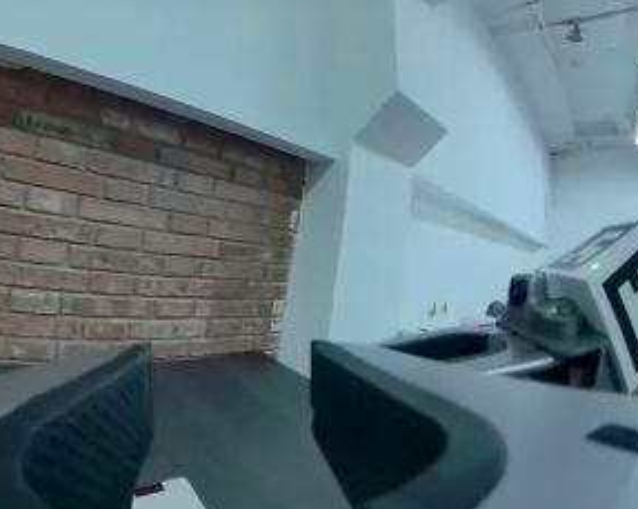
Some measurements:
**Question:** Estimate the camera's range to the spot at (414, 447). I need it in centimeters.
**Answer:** About 6.7cm.

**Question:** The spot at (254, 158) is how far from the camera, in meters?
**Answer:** It's roughly 0.987m from the lens.

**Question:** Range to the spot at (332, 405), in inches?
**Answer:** 3.7in, roughly.

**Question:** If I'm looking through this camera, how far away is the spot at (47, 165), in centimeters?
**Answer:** Around 55.3cm.

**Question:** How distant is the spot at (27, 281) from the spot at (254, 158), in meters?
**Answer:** It's about 0.716m.

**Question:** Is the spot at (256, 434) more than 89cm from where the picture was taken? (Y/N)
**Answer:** N

